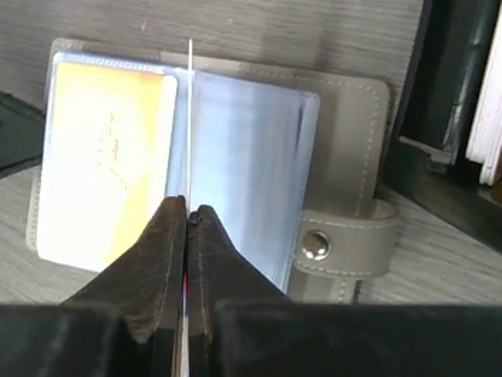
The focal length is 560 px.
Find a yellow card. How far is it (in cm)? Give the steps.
Pixel: (111, 125)
Edges: (92, 269), (117, 68)
Size in pixels = √((117 - 92)² + (269 - 68)²) = 203 px
True size ≈ 8.8 cm
Distance = focal length · true size / size in pixels = 560 · 8.8 / 203 = 24.3 cm
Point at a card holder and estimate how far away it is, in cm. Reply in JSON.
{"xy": [347, 228], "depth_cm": 20.1}
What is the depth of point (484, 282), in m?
0.18
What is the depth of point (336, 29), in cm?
20.3
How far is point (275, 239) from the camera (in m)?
0.21
